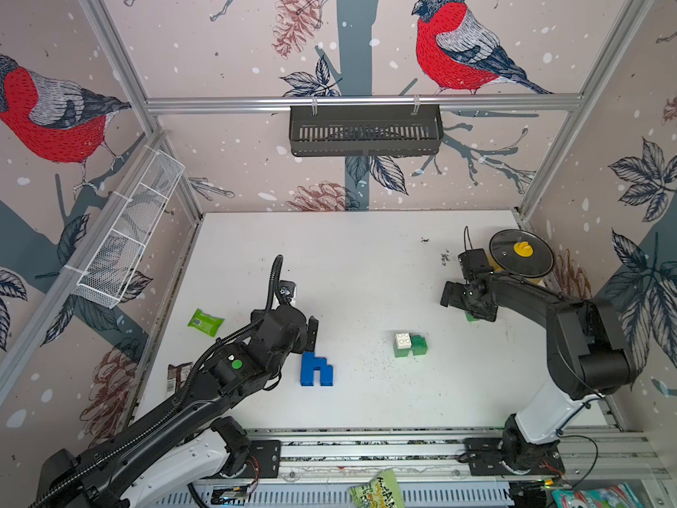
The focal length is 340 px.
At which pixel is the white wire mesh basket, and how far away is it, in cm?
(103, 282), 72.9 cm
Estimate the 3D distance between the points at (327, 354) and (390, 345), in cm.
16.9
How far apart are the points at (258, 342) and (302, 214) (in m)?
0.74
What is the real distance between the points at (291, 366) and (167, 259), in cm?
60.1
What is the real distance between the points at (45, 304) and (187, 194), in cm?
63.6
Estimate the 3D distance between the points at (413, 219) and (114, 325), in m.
0.96
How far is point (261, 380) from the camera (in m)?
0.54
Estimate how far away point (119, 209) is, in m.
0.78
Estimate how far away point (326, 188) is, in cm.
120.6
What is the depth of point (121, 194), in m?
0.80
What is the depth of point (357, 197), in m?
1.23
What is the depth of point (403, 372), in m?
0.88
